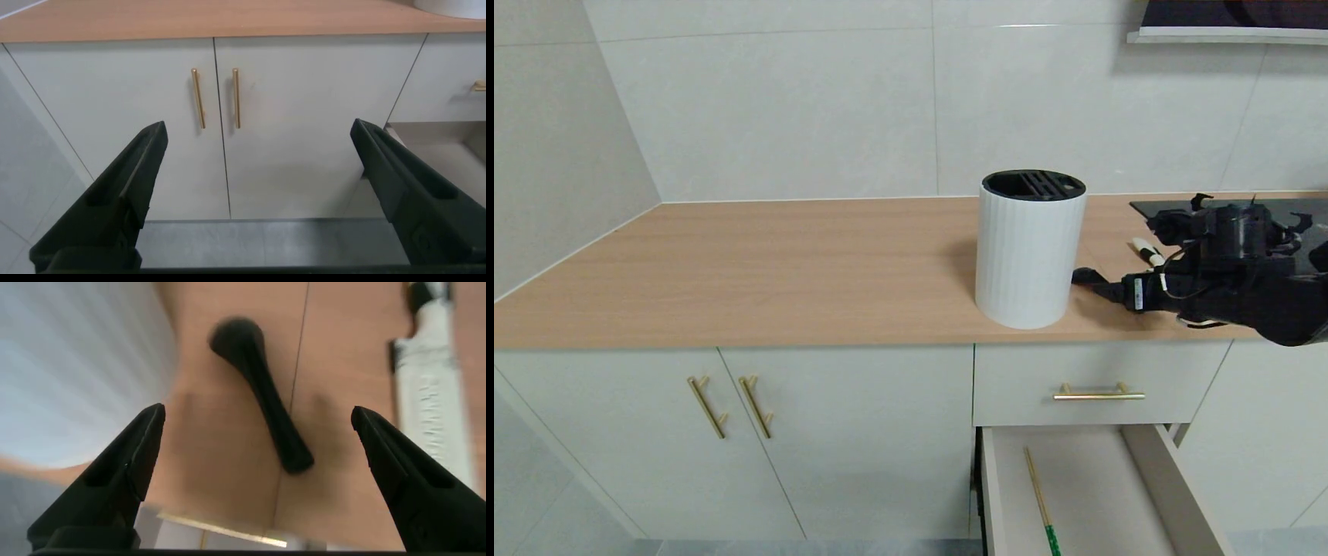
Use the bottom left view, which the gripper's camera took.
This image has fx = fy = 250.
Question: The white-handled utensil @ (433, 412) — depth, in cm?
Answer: 14.5 centimeters

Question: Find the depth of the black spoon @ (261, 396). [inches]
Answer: 6.0 inches

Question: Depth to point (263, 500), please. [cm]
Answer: 14.3 centimeters

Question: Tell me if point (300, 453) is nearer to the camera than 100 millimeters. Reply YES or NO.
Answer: NO

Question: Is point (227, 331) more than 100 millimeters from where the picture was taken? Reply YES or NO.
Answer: YES

